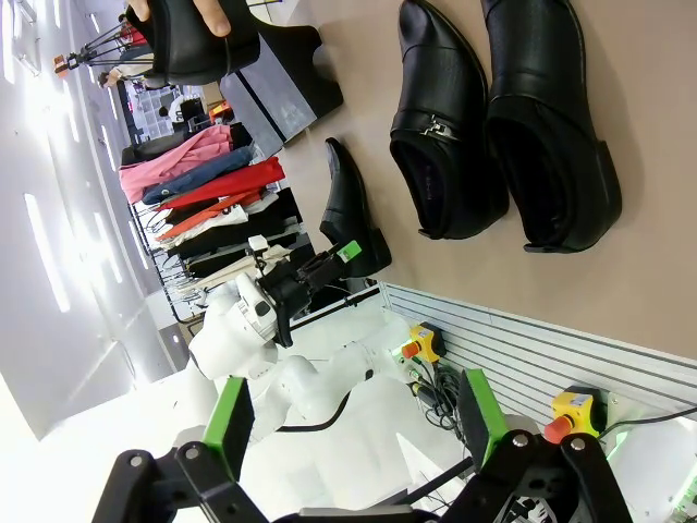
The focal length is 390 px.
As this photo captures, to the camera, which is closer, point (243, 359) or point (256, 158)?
point (243, 359)

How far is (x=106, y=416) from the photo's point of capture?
1.766 metres

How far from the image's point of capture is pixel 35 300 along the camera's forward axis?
234.0 centimetres

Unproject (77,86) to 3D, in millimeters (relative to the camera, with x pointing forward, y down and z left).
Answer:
(4824, -2944, 4417)

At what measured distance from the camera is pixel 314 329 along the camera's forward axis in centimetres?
145.6

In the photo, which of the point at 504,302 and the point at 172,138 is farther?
the point at 172,138

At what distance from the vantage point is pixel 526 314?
18.17 inches

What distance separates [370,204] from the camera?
0.743 metres

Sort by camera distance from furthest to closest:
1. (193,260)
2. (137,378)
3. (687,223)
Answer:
(137,378) → (193,260) → (687,223)

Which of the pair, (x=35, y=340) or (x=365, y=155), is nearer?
(x=365, y=155)

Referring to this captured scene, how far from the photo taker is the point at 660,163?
9.20 inches

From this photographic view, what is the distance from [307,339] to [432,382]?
528mm

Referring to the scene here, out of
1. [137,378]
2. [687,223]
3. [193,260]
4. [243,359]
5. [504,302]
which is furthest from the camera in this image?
[137,378]

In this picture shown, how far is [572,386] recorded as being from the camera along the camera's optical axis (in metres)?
0.601

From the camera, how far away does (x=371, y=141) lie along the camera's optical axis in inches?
25.17

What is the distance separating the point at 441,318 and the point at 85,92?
705.3 cm

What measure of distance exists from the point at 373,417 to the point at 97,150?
602.3cm

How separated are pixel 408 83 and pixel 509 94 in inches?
6.50

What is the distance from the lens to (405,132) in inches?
15.04

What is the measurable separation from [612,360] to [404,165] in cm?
43.0

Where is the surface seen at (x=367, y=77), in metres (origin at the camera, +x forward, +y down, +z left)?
(0.564, -0.295, -0.026)

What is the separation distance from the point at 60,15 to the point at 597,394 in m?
7.708

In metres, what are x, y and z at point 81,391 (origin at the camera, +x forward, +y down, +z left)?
(2.516, 0.973, 2.136)
